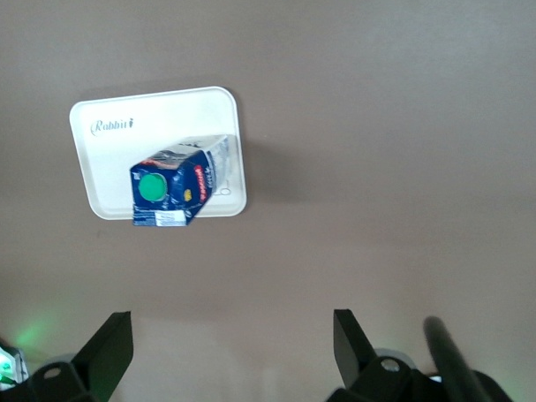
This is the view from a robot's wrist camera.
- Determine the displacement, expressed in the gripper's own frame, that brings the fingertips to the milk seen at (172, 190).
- left by 82 millimeters / up by 34 millimeters / forward by 233 millimeters
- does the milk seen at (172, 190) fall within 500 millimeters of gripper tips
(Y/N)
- Y
